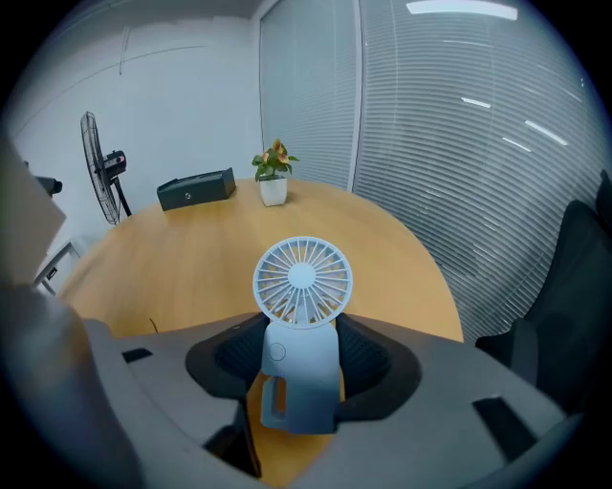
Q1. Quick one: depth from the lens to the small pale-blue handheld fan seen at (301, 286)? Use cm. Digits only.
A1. 9.4

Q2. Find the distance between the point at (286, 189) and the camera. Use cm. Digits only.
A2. 33.9

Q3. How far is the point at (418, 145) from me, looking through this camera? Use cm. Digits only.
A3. 41.2

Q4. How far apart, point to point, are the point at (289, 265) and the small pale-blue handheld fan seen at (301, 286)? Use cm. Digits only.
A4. 1.7

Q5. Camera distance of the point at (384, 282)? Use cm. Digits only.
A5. 16.6

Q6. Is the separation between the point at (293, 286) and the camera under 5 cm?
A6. No.

